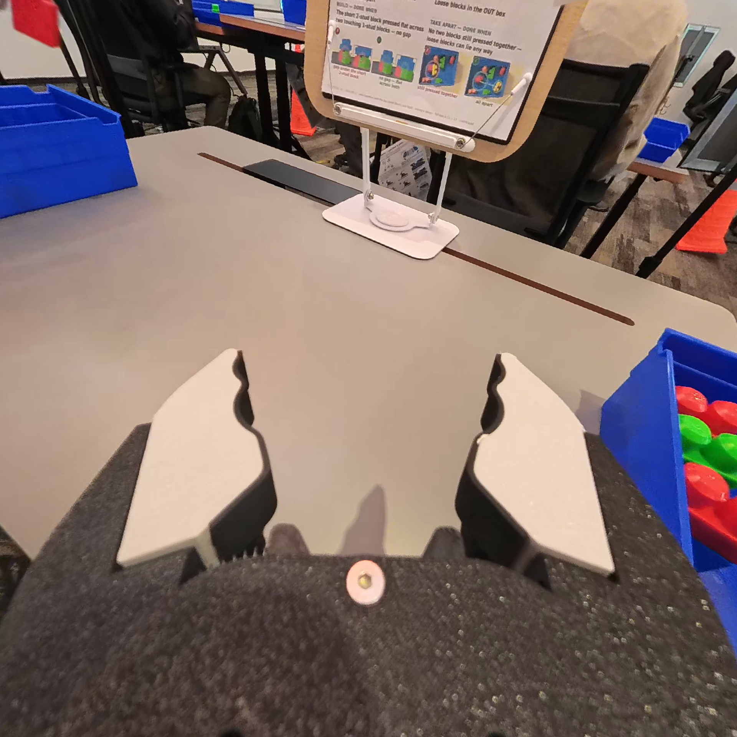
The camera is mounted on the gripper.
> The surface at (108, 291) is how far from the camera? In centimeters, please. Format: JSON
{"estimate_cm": 37.3}
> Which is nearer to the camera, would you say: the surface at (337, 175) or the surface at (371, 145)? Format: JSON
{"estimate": "surface at (337, 175)"}
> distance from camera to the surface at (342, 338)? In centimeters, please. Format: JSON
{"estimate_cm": 36.9}
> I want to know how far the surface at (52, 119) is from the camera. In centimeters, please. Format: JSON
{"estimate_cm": 56.2}
